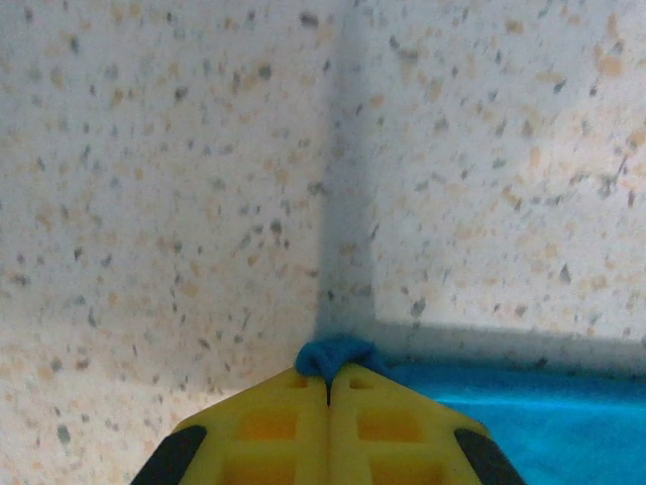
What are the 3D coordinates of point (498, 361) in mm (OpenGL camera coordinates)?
(41, -28, -92)

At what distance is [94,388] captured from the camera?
9.7cm

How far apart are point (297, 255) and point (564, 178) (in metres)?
0.06

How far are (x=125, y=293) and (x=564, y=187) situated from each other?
0.10 metres

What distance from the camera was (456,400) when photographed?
0.293ft

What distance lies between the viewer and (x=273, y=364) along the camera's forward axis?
0.09 meters

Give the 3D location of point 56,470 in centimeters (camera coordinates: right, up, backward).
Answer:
(-7.0, -6.0, -10.3)

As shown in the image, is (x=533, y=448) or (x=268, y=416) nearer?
(x=268, y=416)

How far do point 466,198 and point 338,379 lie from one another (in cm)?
4.7

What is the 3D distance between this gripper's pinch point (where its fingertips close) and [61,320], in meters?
0.07

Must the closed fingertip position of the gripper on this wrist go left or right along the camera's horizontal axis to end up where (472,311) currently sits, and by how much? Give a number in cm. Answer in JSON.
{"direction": "right", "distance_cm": 3.3}

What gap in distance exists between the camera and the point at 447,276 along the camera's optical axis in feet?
0.29

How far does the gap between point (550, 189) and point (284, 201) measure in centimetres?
5.7

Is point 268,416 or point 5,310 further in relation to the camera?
point 5,310

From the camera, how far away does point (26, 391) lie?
0.320ft

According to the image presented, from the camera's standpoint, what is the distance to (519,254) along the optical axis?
87 millimetres

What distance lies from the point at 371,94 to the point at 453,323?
5.4 cm

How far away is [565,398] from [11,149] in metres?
0.14

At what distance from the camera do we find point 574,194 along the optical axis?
8.3cm

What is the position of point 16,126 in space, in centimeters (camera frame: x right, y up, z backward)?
(-6.6, 2.5, -8.3)

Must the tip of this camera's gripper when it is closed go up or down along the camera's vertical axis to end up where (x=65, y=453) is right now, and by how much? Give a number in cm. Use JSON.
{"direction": "down", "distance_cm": 2.1}

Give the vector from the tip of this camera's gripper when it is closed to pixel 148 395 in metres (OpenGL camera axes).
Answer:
(-0.045, -0.004, -0.004)

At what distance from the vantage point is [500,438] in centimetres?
9.4

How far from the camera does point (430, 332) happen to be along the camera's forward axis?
91 millimetres
